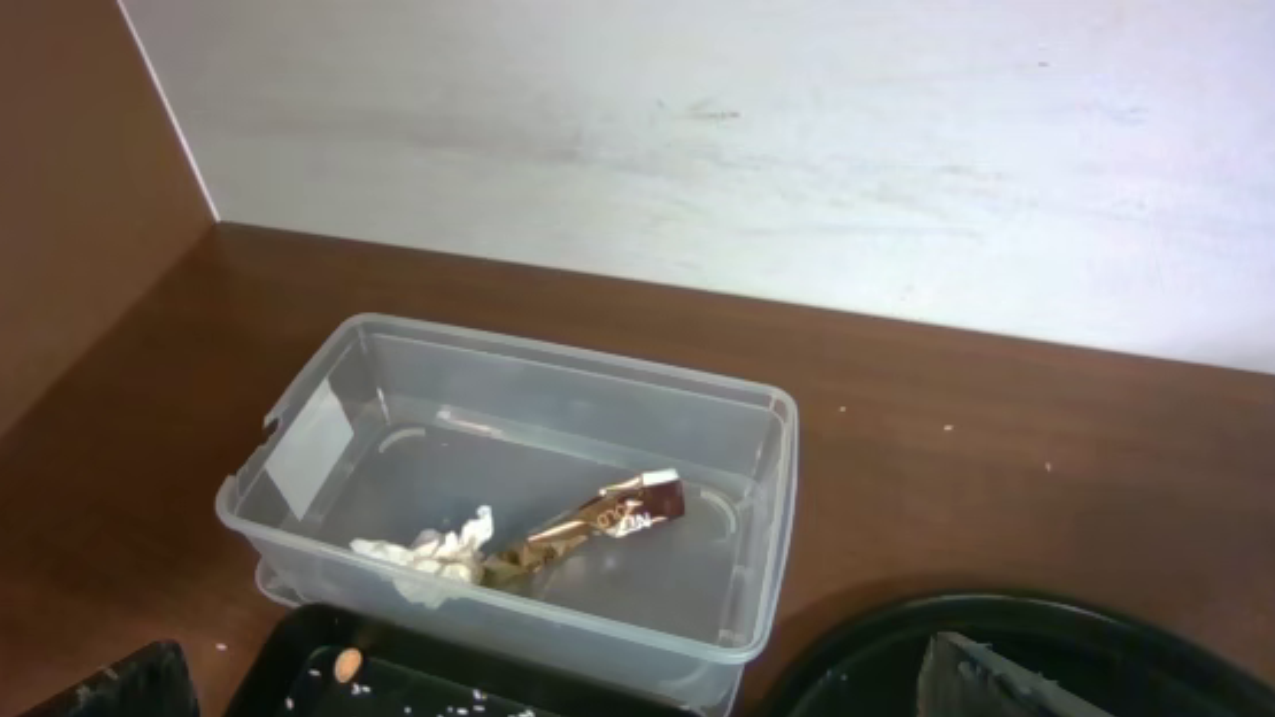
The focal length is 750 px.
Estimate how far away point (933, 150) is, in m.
0.546
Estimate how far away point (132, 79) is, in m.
0.675
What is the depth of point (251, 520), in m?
0.445
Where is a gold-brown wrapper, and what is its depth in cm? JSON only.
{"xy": [635, 504], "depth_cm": 49.9}
